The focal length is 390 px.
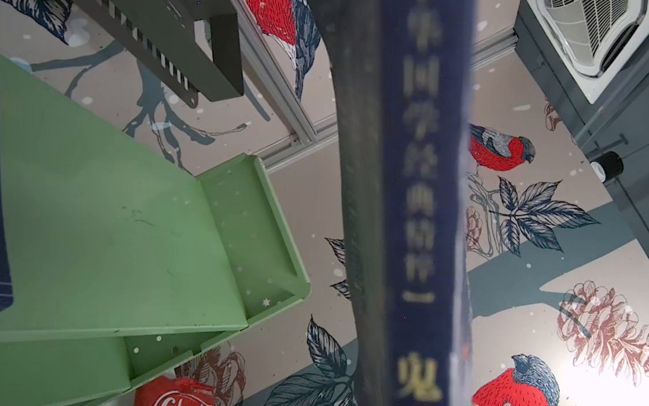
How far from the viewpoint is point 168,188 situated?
478 millimetres

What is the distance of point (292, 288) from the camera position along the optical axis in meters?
0.500

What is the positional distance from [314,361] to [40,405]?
0.478 meters

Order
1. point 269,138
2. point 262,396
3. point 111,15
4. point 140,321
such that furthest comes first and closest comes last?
point 269,138 → point 262,396 → point 111,15 → point 140,321

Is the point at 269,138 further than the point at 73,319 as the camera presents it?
Yes

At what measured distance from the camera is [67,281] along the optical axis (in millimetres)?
285

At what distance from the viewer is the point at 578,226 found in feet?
2.342

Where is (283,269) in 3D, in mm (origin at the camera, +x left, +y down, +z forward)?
(46, 78, 508)

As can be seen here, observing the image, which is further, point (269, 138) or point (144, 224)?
point (269, 138)

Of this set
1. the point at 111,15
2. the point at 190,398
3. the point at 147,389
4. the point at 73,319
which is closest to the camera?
the point at 73,319

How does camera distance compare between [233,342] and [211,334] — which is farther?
[233,342]

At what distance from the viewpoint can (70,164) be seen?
13.59 inches

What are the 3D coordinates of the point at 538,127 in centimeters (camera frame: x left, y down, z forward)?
(-47.5, -15.9, 79.6)

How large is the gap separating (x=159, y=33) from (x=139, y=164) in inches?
4.78

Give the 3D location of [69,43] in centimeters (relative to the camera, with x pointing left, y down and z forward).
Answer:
(30.9, -18.5, 58.6)

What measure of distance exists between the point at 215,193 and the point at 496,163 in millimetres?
570

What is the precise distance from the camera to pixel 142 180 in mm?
433

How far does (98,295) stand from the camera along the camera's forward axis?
0.995ft

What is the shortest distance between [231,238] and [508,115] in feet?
2.108

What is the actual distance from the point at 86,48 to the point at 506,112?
29.40 inches

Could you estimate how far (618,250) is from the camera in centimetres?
67.8

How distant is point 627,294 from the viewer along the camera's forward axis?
0.658 metres

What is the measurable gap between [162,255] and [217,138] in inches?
18.80
